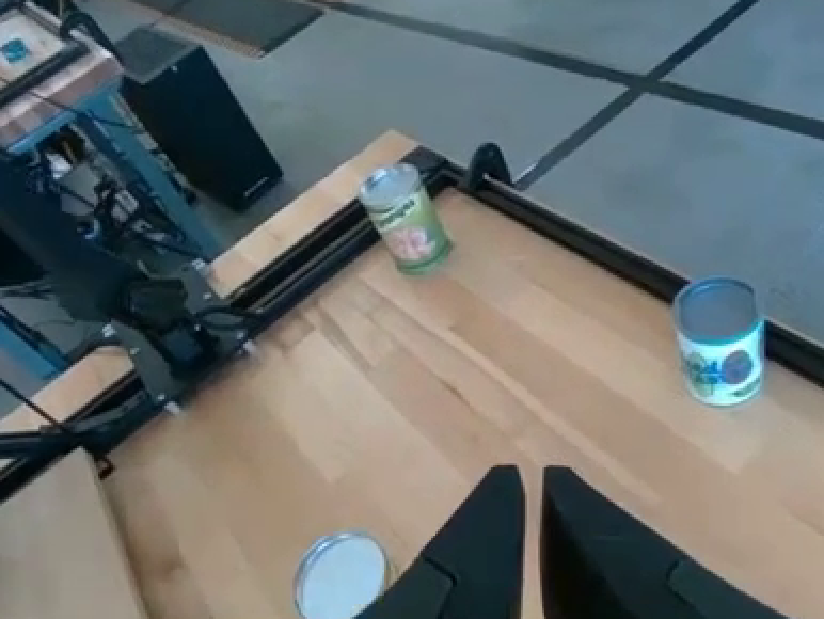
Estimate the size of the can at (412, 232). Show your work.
True size ~ 11.7 cm
Endpoints: (380, 168), (430, 268)
Size in pixels = sqrt((430 - 380)**2 + (268 - 168)**2) = 112 px
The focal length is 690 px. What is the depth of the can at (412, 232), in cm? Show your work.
Distance from the camera = focal length * true size / size in pixels = 690 * 11.7 / 112 = 72.1 cm
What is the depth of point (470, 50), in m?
2.94
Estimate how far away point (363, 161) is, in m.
0.96
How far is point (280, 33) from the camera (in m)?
3.75
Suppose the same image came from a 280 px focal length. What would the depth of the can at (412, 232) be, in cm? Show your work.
Distance from the camera = focal length * true size / size in pixels = 280 * 11.7 / 112 = 29.2 cm
